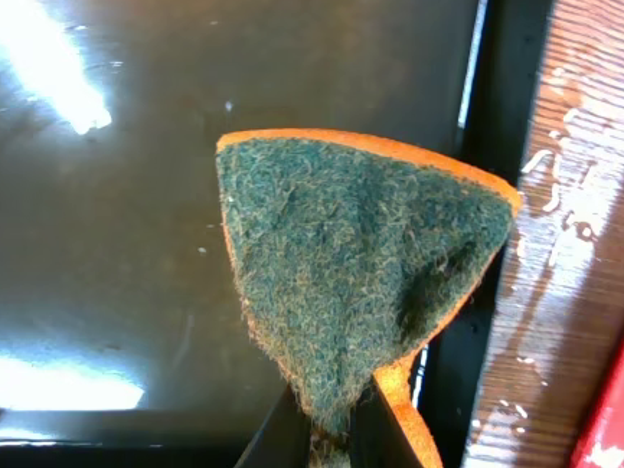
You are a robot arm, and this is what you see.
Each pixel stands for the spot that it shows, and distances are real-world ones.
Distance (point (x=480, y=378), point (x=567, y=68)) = 11.8 centimeters
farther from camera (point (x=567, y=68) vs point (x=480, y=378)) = point (x=567, y=68)
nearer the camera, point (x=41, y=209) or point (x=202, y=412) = point (x=41, y=209)
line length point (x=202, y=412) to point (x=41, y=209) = 9.0 centimeters
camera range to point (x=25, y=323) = 15.9 centimeters
